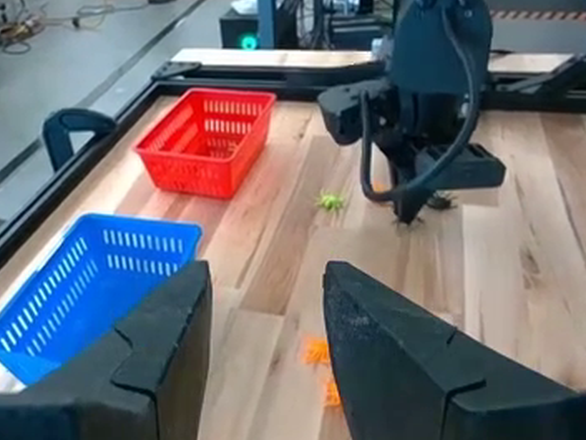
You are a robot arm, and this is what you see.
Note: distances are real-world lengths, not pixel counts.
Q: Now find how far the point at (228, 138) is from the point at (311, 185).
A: approx. 14.6 cm
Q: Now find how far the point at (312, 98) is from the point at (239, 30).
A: approx. 161.1 cm
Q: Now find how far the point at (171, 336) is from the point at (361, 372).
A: approx. 3.2 cm
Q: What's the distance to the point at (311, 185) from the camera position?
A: approx. 57.7 cm
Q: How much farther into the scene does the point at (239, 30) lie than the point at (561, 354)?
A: approx. 179.6 cm
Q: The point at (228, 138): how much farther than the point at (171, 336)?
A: approx. 59.2 cm
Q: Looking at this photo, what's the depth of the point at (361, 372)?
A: approx. 8.7 cm
